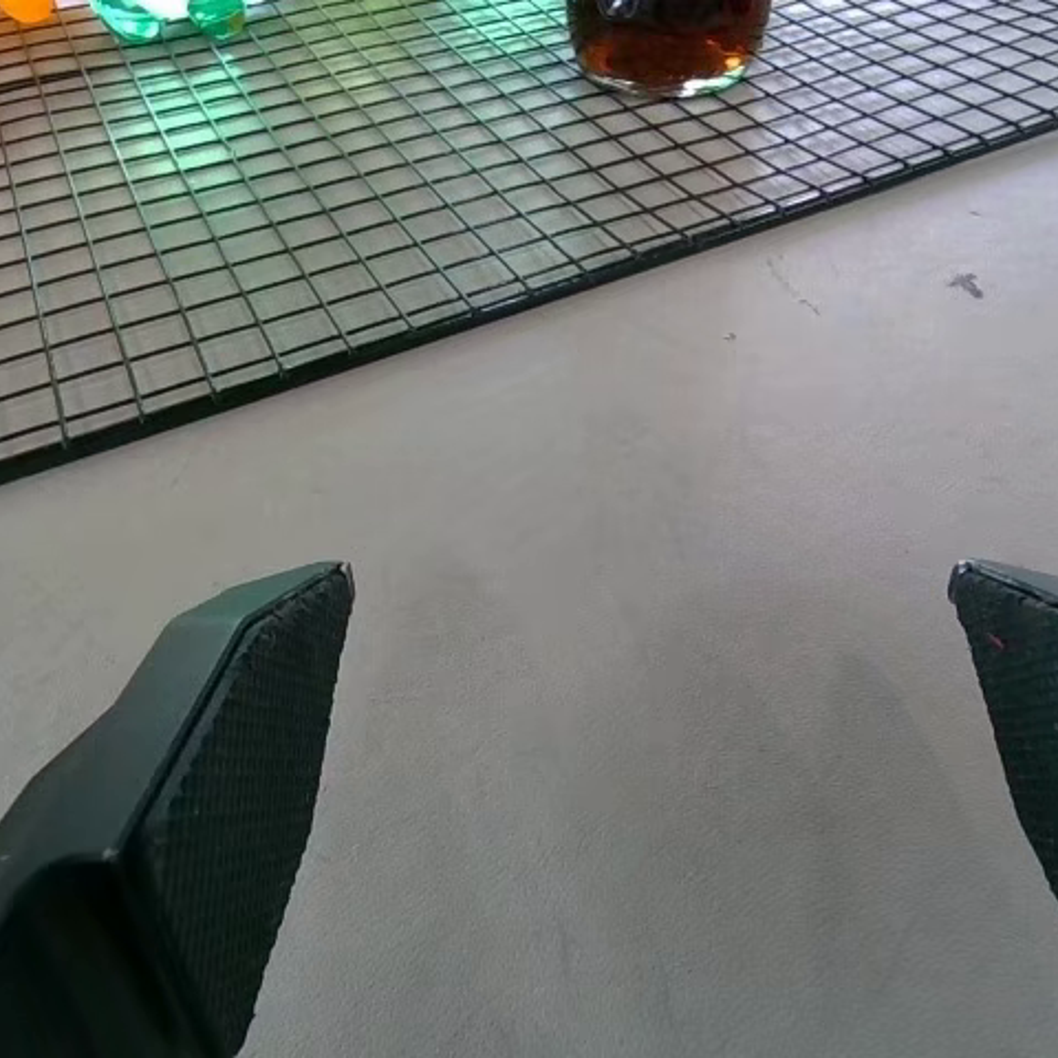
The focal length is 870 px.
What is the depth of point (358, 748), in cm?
11.0
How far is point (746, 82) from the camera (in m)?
0.24
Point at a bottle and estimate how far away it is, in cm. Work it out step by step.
Location: (638, 45)
Endpoints: (576, 48), (757, 48)
Span in the image = 757 - 576 = 181 px
Actual span: about 4.9 cm
Depth = focal length * actual span / span in the image = 870 * 4.9 / 181 = 23.6 cm
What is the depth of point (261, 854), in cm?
7.3
